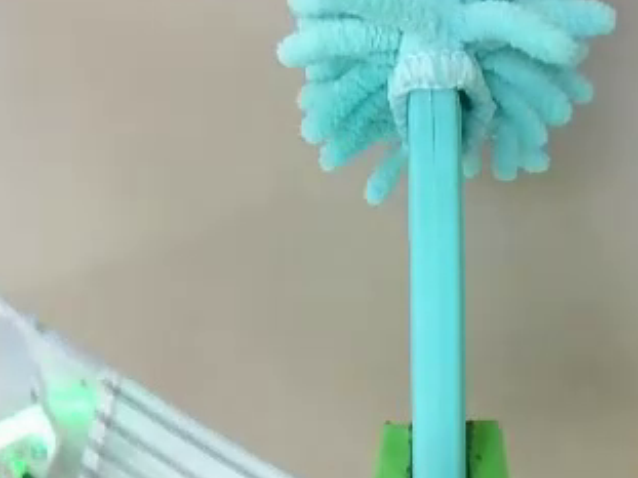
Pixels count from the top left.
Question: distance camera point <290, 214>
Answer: 35.8 cm

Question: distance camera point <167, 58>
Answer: 38.4 cm

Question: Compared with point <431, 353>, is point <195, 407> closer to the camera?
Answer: no

